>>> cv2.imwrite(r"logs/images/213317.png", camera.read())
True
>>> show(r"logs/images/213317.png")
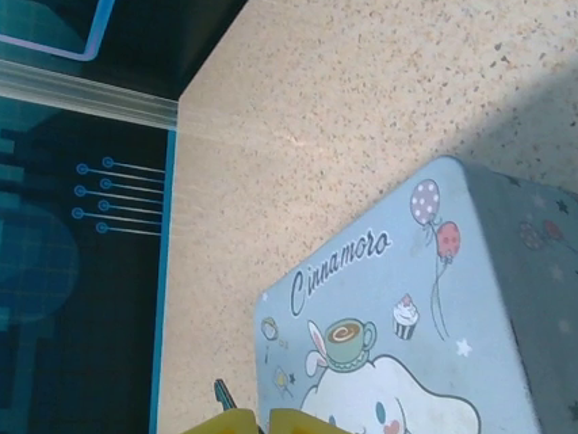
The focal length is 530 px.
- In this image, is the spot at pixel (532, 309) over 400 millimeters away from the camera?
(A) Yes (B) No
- B
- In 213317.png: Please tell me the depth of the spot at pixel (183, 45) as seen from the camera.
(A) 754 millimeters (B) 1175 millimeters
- A
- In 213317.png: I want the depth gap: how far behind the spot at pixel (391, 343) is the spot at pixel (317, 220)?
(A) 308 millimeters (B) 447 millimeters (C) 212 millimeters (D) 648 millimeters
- C
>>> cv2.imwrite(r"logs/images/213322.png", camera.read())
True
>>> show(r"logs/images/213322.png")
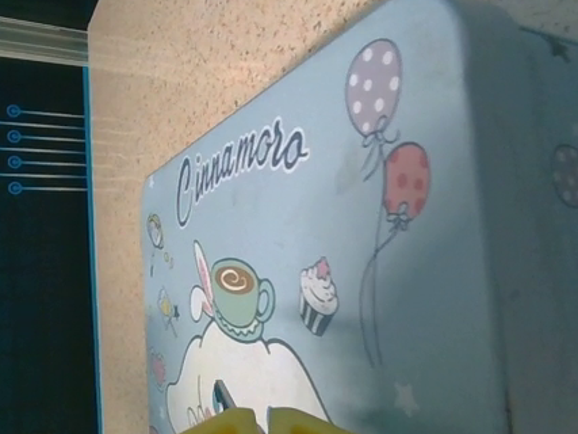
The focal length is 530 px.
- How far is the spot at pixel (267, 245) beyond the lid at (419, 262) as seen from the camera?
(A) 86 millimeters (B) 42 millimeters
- B
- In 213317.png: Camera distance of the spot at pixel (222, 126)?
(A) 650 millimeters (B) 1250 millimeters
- A
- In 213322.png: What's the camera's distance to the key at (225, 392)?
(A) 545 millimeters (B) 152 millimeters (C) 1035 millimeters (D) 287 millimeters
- B
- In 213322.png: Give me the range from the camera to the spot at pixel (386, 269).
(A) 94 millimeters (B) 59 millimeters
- A
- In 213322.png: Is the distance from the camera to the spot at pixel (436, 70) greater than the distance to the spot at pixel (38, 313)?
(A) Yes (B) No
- B
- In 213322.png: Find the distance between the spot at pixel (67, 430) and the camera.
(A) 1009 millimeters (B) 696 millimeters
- B
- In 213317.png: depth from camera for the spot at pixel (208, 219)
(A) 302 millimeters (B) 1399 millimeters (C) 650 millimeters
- C
